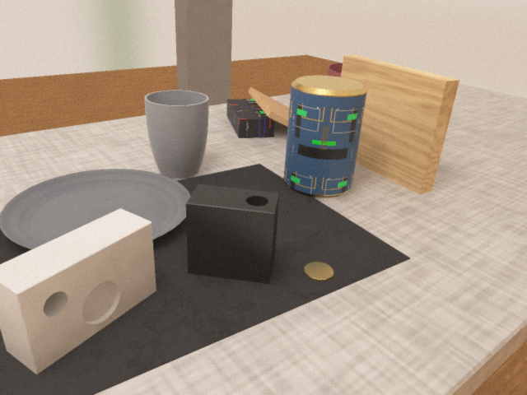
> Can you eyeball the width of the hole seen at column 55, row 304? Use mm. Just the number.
14
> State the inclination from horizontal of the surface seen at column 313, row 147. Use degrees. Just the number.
90
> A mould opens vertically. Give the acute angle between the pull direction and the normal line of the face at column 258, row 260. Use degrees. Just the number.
90
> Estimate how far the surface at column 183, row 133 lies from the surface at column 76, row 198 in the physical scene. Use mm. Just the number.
119
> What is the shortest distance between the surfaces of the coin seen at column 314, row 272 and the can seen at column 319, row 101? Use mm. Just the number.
114
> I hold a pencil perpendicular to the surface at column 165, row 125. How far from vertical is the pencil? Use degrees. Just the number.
88
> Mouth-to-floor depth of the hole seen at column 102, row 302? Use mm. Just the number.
4
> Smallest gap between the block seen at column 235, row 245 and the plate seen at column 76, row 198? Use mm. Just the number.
25
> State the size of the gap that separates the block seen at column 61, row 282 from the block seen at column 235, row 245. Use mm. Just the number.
28
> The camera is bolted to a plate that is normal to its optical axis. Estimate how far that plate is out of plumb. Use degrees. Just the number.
27
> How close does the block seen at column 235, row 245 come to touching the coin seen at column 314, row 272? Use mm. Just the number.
24
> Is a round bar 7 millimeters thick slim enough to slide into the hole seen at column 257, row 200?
yep
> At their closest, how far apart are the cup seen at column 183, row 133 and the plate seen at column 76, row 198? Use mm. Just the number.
16
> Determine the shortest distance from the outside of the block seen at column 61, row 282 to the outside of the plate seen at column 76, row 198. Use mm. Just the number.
17
